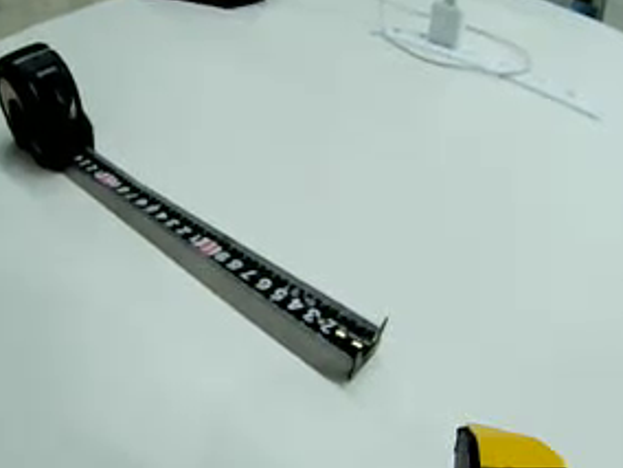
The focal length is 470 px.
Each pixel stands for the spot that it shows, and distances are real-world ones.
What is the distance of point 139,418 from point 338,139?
0.222 metres

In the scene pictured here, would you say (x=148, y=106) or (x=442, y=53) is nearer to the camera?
(x=148, y=106)

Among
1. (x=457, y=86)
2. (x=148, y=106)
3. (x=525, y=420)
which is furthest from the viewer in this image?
(x=457, y=86)

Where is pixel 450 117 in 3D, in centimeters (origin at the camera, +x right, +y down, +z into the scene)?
(11.3, -8.8, 35.0)

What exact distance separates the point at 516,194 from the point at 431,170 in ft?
0.202

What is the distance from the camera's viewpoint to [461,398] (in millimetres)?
188

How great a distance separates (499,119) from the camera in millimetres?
355

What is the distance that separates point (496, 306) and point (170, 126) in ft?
0.808

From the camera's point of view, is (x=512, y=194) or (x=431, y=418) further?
(x=512, y=194)

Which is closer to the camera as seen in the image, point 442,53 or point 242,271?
point 242,271

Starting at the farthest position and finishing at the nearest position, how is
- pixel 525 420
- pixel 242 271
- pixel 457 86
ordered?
pixel 457 86 > pixel 242 271 > pixel 525 420

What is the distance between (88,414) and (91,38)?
45.5 centimetres

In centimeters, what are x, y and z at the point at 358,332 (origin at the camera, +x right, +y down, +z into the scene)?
(2.2, 4.3, 20.1)

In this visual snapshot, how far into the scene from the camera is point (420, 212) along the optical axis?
27.0cm

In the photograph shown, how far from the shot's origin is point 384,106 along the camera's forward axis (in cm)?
35.4

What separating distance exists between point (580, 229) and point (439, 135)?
124mm

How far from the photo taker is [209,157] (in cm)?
29.3

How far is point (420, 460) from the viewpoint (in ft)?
0.551

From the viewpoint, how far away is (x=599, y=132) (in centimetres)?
36.2

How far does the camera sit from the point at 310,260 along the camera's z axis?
0.238m

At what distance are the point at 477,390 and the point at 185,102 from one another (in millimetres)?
288

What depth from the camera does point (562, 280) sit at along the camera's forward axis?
0.784 feet

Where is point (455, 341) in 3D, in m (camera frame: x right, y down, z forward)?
(0.069, 0.050, 0.209)
